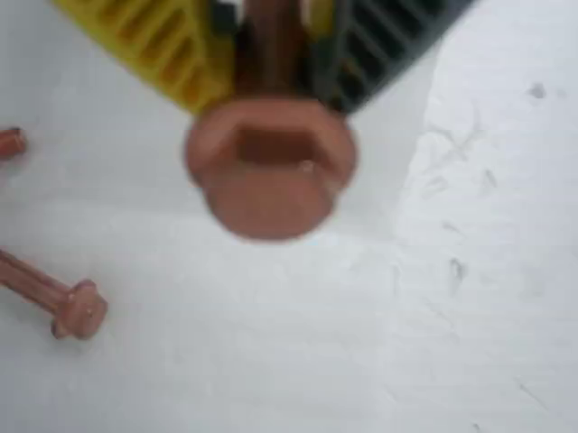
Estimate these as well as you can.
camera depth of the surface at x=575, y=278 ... 270 mm
